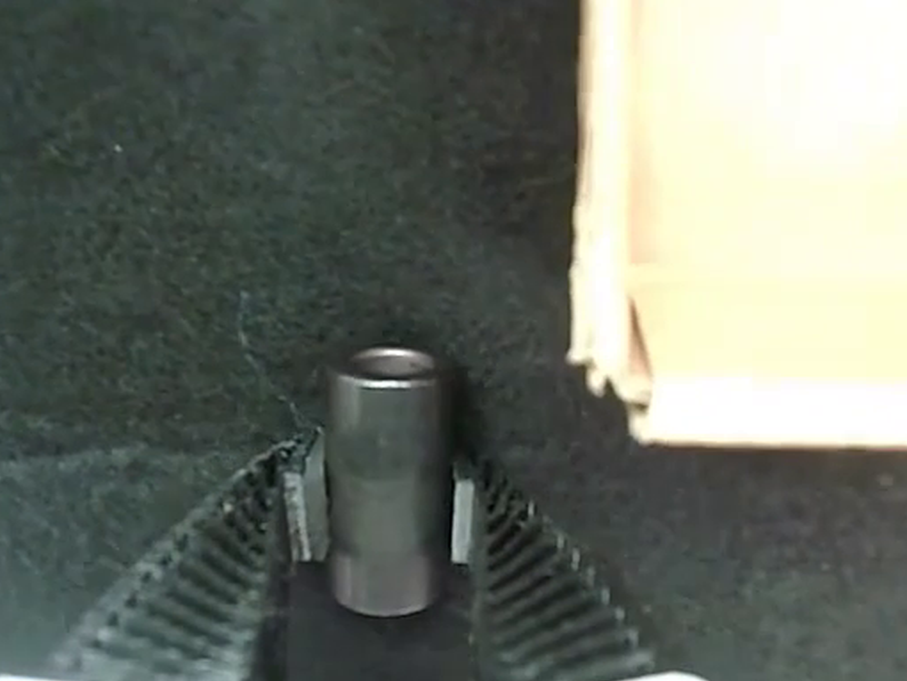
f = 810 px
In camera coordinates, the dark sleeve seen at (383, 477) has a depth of 11.8 centimetres.
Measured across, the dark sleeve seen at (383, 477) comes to 1.9 centimetres.
